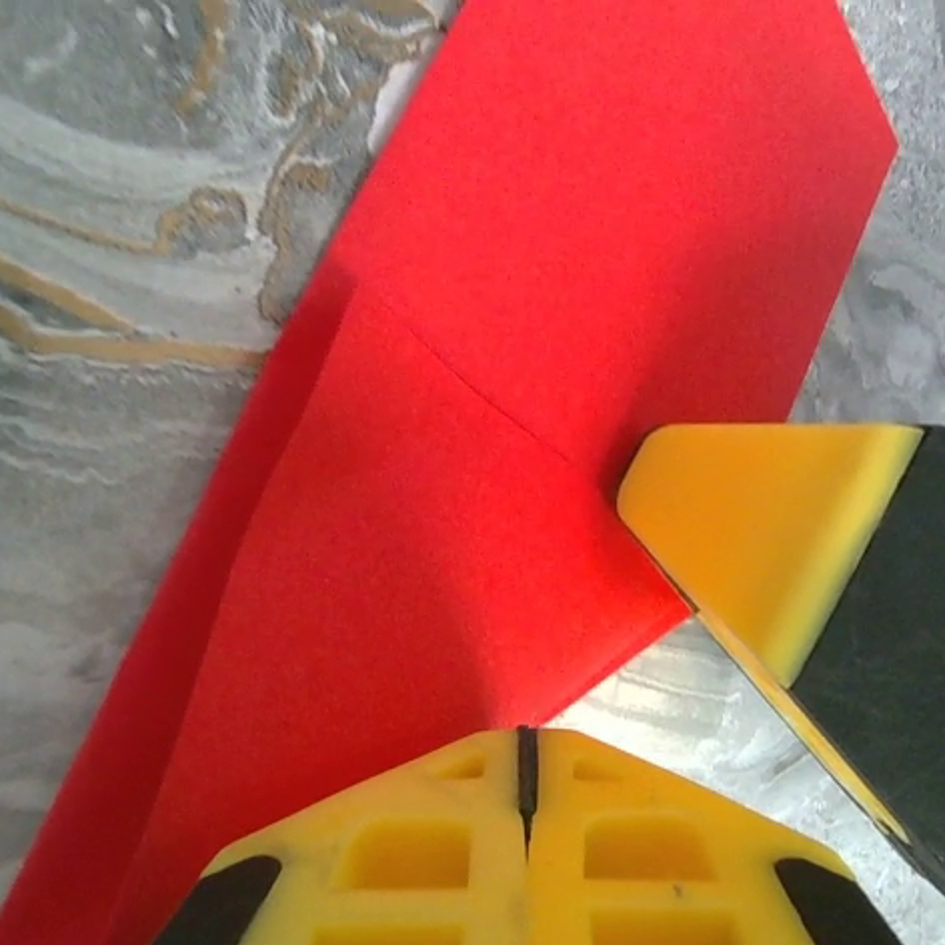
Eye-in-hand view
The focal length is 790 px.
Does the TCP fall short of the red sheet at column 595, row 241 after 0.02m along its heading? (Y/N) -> Y
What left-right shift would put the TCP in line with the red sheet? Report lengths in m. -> 0.010m right
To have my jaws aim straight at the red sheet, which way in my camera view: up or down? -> Up
